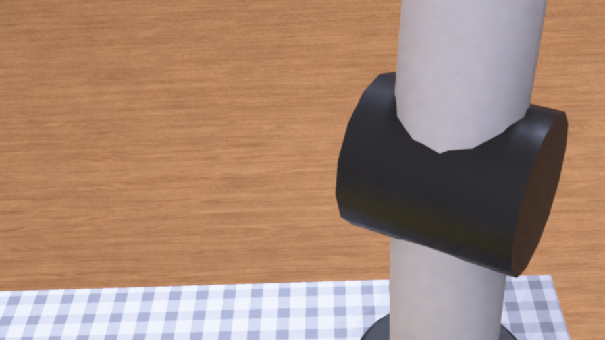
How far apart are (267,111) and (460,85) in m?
1.846

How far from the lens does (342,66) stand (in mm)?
2330

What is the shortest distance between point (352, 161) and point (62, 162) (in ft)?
5.848

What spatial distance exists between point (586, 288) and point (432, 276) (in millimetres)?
1332

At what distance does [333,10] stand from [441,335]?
225.2cm

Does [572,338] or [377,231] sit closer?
[377,231]

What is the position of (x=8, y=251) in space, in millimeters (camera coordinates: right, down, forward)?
(-624, 174, 1806)

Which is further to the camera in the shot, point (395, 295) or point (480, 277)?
point (395, 295)

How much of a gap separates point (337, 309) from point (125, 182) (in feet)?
4.869

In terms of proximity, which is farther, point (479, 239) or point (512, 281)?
point (512, 281)

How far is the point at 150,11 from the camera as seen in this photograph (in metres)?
2.663

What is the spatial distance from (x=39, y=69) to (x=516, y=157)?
7.391 feet

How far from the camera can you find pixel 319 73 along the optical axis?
2.306 m

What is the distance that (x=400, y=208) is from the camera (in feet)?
1.205

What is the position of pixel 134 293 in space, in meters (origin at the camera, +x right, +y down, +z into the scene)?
(-0.114, 0.084, 0.579)

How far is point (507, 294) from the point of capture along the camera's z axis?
558 millimetres

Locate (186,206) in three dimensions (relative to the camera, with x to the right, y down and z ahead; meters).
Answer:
(-0.259, 0.082, 1.891)

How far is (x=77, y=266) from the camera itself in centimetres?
175.8

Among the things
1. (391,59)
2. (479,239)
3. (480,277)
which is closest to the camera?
(479,239)

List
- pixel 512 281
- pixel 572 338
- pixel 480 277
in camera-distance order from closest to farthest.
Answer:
pixel 480 277, pixel 512 281, pixel 572 338

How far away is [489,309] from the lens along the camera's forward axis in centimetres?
41.4

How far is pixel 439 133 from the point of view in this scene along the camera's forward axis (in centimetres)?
35.1

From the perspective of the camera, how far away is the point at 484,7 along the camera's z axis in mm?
321
